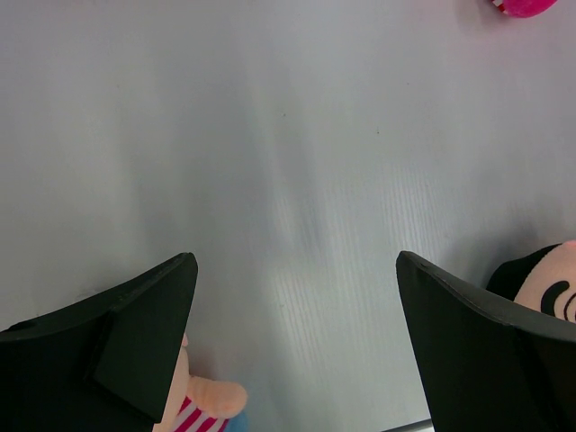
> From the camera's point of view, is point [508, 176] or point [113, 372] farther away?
Between point [113, 372] and point [508, 176], the one lying at greater depth is point [508, 176].
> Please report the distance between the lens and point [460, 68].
Point [460, 68] lies at roughly 0.324m from the camera.
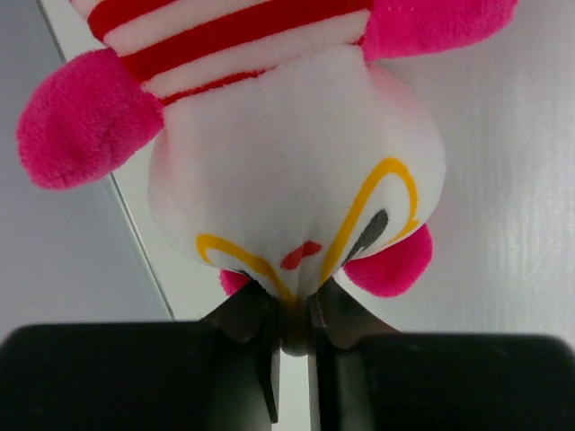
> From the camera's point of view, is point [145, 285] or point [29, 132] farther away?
Between point [29, 132] and point [145, 285], the one lying at greater depth is point [145, 285].
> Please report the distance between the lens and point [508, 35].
Point [508, 35] lies at roughly 0.118m from the camera.
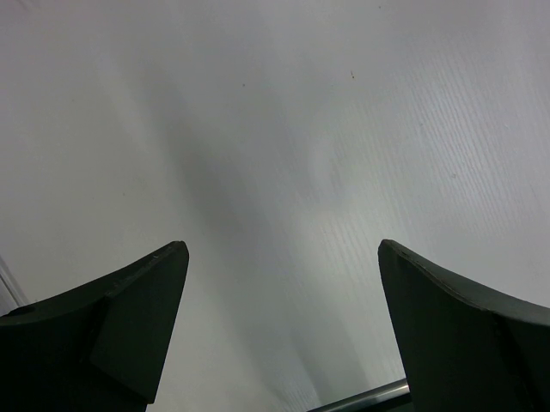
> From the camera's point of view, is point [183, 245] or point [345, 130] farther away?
Between point [345, 130] and point [183, 245], the one lying at greater depth is point [345, 130].
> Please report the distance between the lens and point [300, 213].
Point [300, 213] lies at roughly 0.284m from the camera.
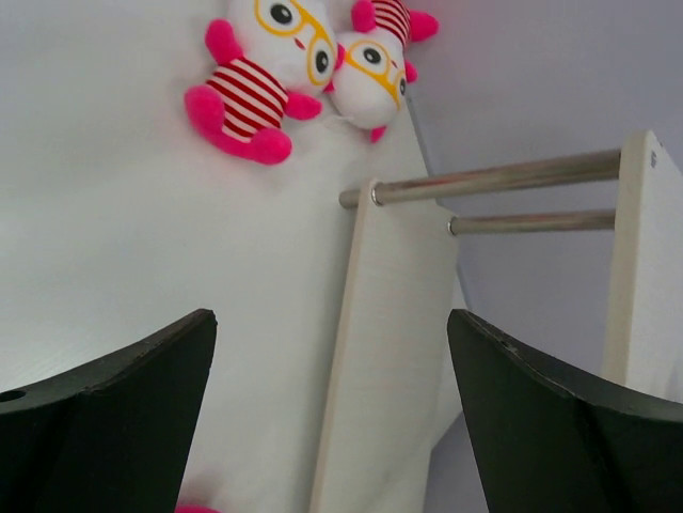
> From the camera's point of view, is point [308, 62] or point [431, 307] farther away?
Between point [431, 307] and point [308, 62], the one lying at greater depth is point [431, 307].
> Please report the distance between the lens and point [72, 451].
Point [72, 451] lies at roughly 0.068m from the camera.
